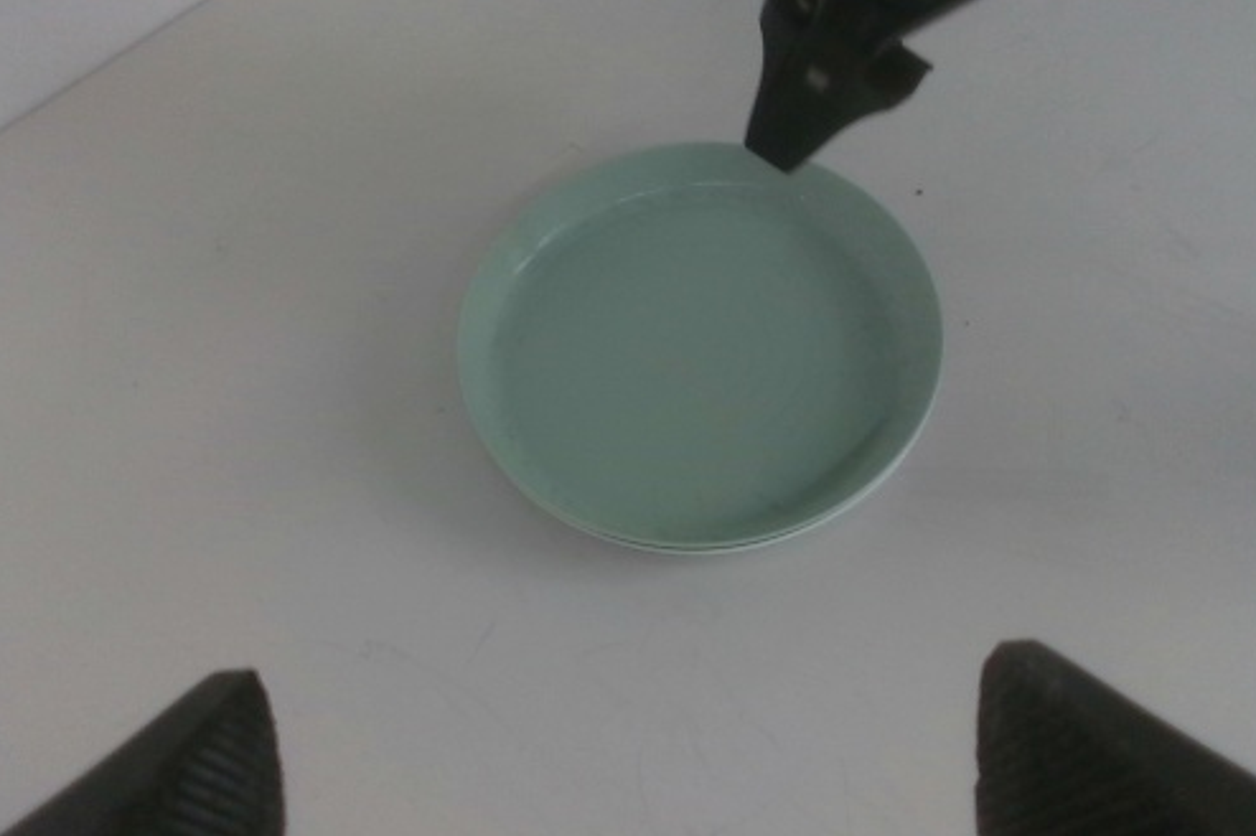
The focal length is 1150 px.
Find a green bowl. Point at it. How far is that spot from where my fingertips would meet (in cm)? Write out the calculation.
Where the fingertips would meet: at (648, 731), depth ≈ 11.9 cm
Green bowl: at (700, 349), depth ≈ 47.3 cm
Forward = object depth − fingertip depth = 47.3 − 11.9 = 35.4 cm
Right of the fingertips ≈ 3.2 cm
Down from the fingertips ≈ -7.2 cm
Total distance = √(forward² + right² + down²) = √(35.4² + 3.2² + (-7.2)²) = 36.3 cm
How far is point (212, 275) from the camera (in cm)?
52.5
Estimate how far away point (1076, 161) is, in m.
0.50
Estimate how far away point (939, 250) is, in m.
0.49
